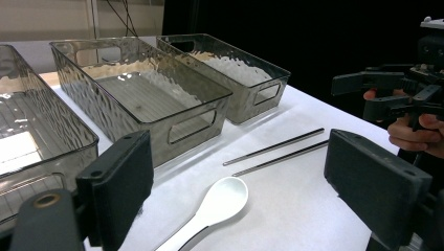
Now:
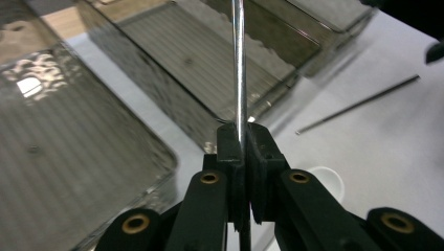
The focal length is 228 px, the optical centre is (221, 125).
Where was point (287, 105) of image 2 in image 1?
[215, 140]
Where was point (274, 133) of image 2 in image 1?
[200, 158]
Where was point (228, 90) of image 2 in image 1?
hidden
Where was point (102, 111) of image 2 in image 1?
[54, 133]
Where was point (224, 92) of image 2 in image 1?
hidden
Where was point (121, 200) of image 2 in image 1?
hidden
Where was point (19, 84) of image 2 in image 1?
out of view
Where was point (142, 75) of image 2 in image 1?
[95, 107]
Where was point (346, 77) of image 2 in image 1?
[267, 127]
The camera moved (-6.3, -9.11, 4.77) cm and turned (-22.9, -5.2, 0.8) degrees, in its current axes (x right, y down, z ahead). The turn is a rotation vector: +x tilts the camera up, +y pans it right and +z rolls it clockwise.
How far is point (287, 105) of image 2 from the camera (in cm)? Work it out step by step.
In image 1: (215, 140)
Lens distortion: small
Corrected for the turn = (215, 140) rotated by (22.9, 5.2, -0.8) degrees = (236, 46)
Shift in y = 46 − 105 = -59 px
Pixels from centre = 46 − 125 = -79 px
Depth = (focal length × move down − pixels from centre × move ahead) / shift = (228 × (-9.11) − (-79) × 4.77) / (-59) = (-2077.08 − (-376.83)) / (-59) = -1700.25 / (-59) = 28.8 cm
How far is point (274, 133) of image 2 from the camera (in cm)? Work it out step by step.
In image 1: (200, 158)
Lens distortion: small
Corrected for the turn = (200, 158) rotated by (22.9, 5.2, -0.8) degrees = (221, 65)
Shift in y = 65 − 133 = -68 px
Pixels from centre = 65 − 125 = -60 px
Depth = (focal length × move down − pixels from centre × move ahead) / shift = (228 × (-9.11) − (-60) × 4.77) / (-68) = (-2077.08 − (-286.2)) / (-68) = -1790.88 / (-68) = 26.3 cm
